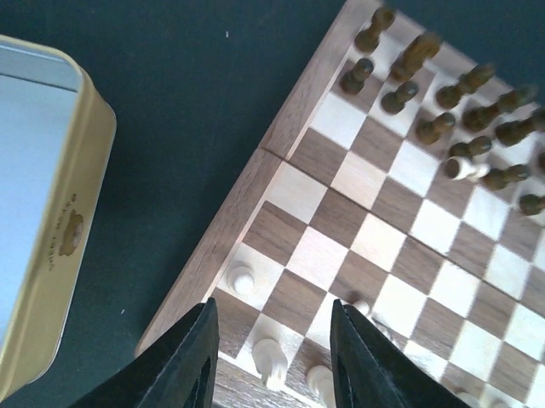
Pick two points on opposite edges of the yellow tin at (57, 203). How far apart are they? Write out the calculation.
Real size ≈ 16.8 cm
Opposite edges: (57, 51), (57, 349)
Size in the image = 349 − 51 = 298 px
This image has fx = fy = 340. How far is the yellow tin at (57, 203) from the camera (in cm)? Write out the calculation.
Distance from the camera = focal length × real size ÷ size in the image = 340 × 16.8 ÷ 298 = 19.2 cm
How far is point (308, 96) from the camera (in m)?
0.220
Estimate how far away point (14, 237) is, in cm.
20.0
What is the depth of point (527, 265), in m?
0.230
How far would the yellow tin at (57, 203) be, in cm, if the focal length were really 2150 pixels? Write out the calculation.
Distance from the camera = focal length × real size ÷ size in the image = 2150 × 16.8 ÷ 298 = 121.2 cm
